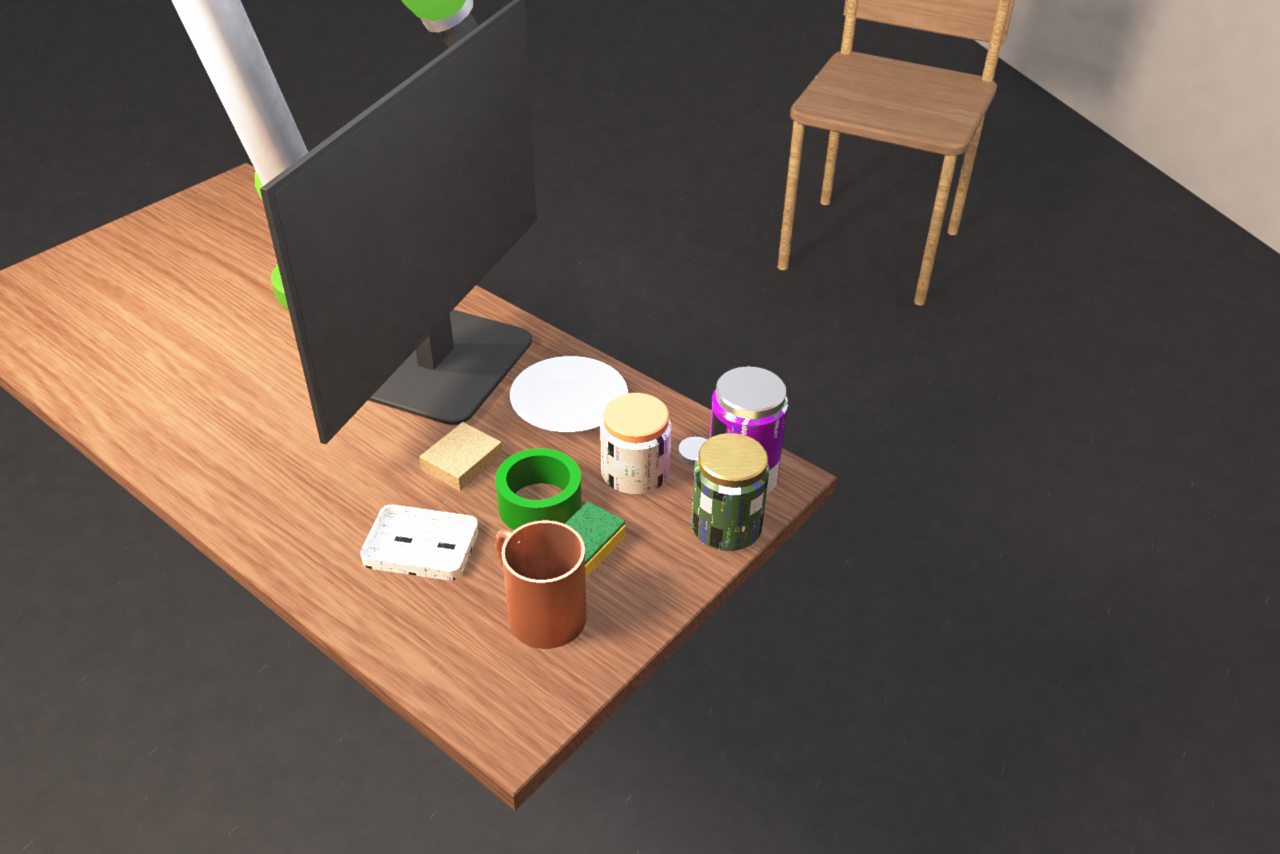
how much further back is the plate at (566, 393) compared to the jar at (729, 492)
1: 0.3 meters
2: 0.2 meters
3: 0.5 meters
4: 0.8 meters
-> 1
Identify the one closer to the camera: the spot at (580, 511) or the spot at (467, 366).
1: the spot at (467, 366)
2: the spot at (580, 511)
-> 2
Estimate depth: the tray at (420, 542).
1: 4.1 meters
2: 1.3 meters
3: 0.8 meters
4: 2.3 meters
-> 2
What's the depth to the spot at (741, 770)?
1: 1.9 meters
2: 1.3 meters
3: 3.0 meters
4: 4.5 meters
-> 1
